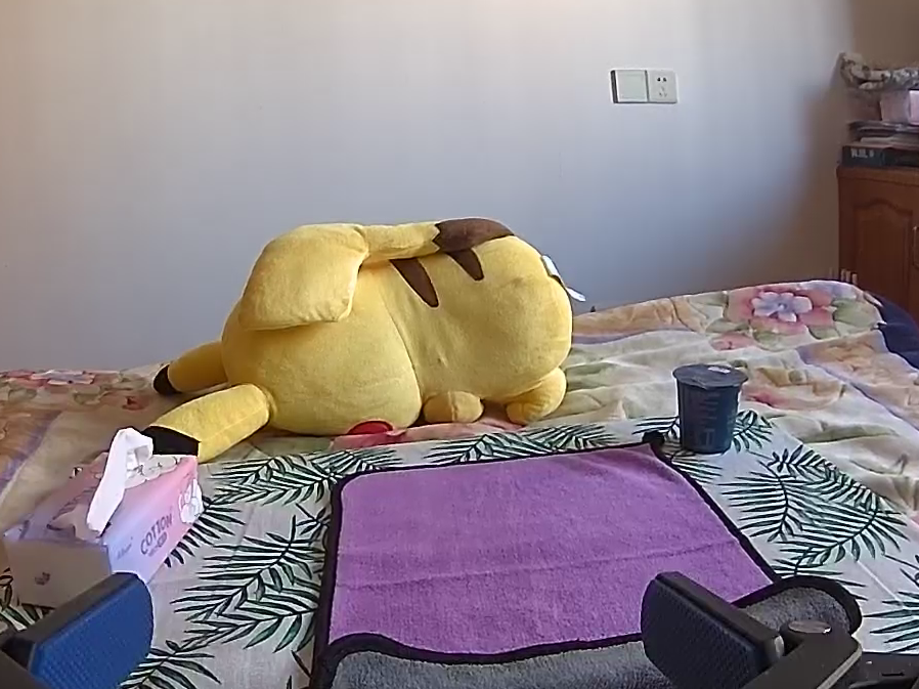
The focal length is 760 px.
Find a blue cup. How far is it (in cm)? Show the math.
Position in the image: (710, 389)
Edge pixels: (709, 363), (709, 453)
Size in pixels = 453 - 363 = 90 px
Actual size ≈ 7.9 cm
Depth = focal length · actual size / size in pixels = 760 · 7.9 / 90 = 66.7 cm
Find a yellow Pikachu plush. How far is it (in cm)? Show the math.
Position in the image: (352, 325)
Edge pixels: (342, 225), (365, 422)
Size in pixels = √((365 - 342)² + (422 - 225)²) = 198 px
Actual size ≈ 21.1 cm
Depth = focal length · actual size / size in pixels = 760 · 21.1 / 198 = 81.0 cm
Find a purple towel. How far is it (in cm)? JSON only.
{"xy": [460, 569], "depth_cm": 48.3}
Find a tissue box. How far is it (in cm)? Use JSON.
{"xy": [56, 564], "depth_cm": 44.9}
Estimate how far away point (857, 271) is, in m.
1.757
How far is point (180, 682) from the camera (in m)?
0.374
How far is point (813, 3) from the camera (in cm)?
161.0
